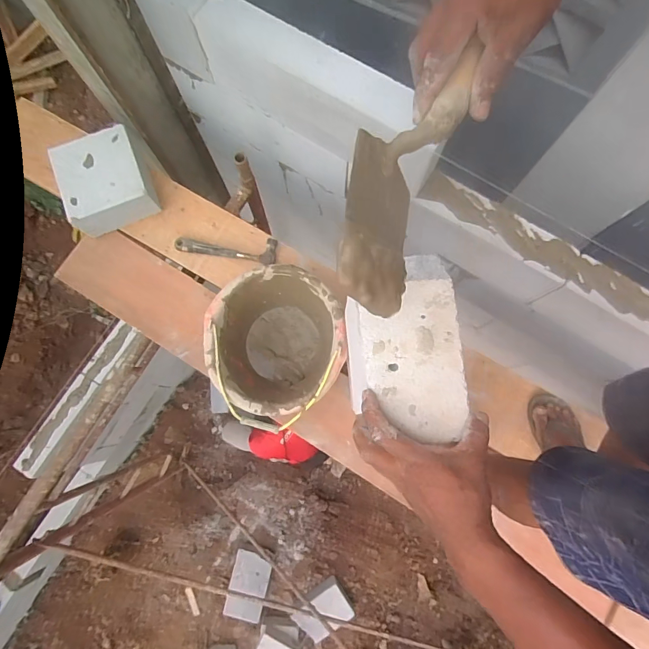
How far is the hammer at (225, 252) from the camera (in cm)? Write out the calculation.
Edges: (175, 248), (277, 248)
Real size across the line of sight: about 25.9 cm
Size in the image = 277 - 175 = 102 px
Focal length: about 420 px
Distance = focal length * real size / size in the image = 420 * 25.9 / 102 = 106.6 cm
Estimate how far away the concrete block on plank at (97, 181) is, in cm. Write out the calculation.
Edges: (87, 134), (120, 229)
Real size across the line of sight: about 25.2 cm
Size in the image = sqrt((120 - 87)^2 + (229 - 134)^2) = 101 px
Distance = focal length * real size / size in the image = 420 * 25.2 / 101 = 104.8 cm
